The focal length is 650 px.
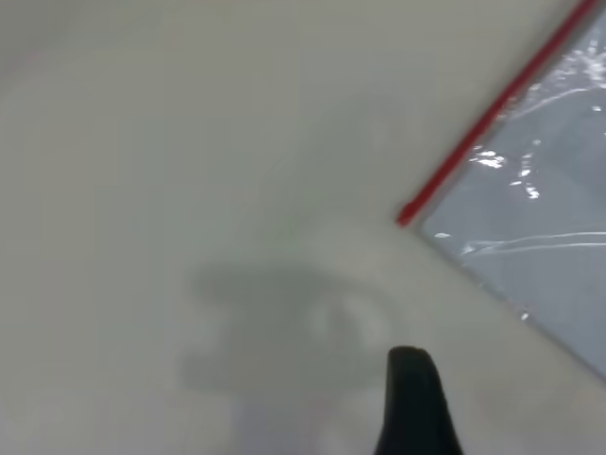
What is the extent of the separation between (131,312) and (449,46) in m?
0.351

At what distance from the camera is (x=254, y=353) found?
0.541m

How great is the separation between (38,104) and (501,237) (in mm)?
405

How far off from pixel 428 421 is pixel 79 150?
20.23 inches

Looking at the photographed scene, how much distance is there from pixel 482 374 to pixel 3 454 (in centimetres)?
39.8

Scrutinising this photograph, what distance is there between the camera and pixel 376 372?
538mm

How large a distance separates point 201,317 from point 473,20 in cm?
34.1

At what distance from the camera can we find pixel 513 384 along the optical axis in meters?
0.536

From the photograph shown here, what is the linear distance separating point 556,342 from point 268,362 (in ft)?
0.781

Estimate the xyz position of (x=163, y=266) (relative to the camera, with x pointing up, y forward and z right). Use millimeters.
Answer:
(-33, 548, -117)

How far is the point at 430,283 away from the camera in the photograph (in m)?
0.545

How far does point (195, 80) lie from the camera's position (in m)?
0.562

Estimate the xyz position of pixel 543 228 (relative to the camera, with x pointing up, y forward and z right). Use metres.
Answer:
(-0.001, 0.546, 0.201)

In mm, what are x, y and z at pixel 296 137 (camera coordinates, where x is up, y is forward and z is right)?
(76, 557, -5)

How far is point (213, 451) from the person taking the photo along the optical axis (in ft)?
1.751

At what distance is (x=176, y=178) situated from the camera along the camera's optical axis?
0.555 metres

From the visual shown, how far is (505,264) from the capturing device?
1.785 ft

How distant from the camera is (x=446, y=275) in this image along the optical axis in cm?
54.5
